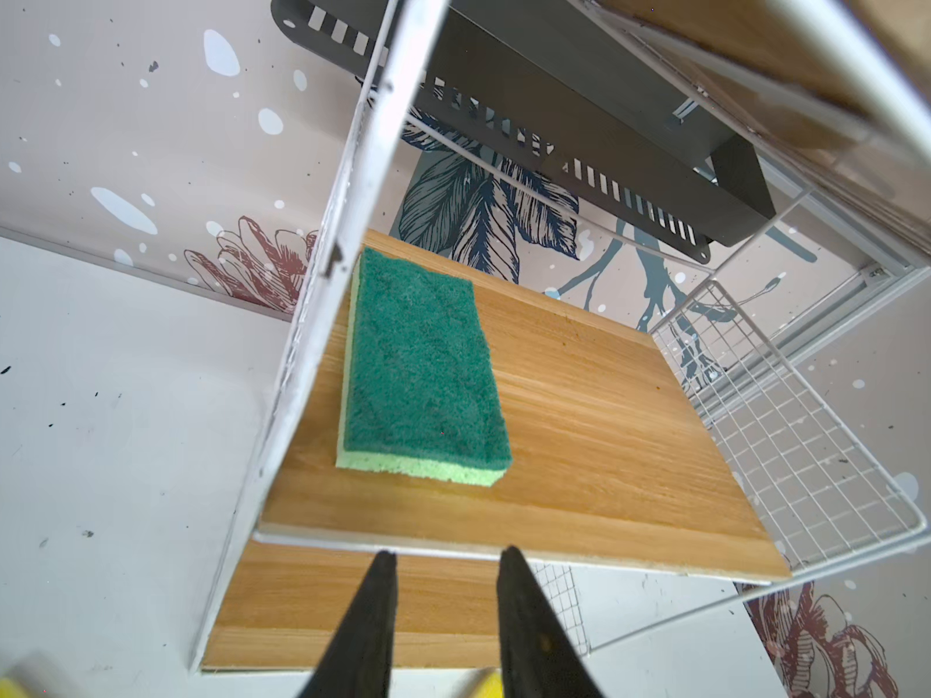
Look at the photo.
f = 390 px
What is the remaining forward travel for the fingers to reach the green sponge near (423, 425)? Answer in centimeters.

7 centimeters

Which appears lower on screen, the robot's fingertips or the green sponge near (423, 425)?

the robot's fingertips

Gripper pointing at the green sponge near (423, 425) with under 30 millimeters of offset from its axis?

yes

